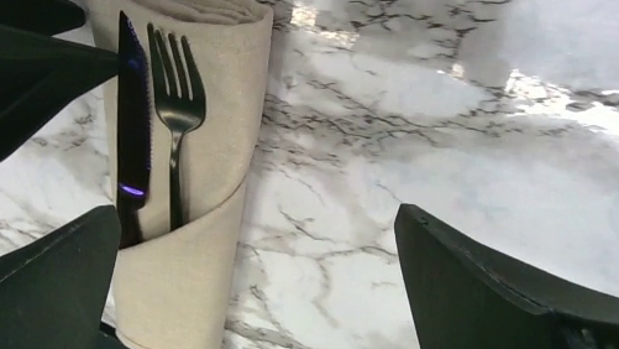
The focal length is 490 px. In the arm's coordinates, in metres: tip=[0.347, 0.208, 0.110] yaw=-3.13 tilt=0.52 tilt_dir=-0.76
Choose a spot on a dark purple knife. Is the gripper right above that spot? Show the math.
Dark purple knife: at (132, 128)
Where the gripper would land: (338, 102)
Gap right in the picture ≈ -0.102 m
Gap up in the picture ≈ -0.021 m
Picture right, in the arm's axes = (cos(yaw), sin(yaw)) = (cos(-3.13), sin(-3.13)) = (-1.000, -0.012)
Picture up, in the arm's axes = (-sin(yaw), cos(yaw)) = (0.012, -1.000)
Move = gap right × picture right + gap up × picture up = -0.102 × (-1.000, -0.012) + (-0.021) × (0.012, -1.000) = (0.102, 0.022) m
New position = tip + move = (0.347, 0.208) + (0.102, 0.022) = (0.449, 0.230) m
Distance to move = √(0.102² + 0.022²) = 0.104 m
Lined up (within 0.02 m)? 0.104 ≥ 0.02, so no
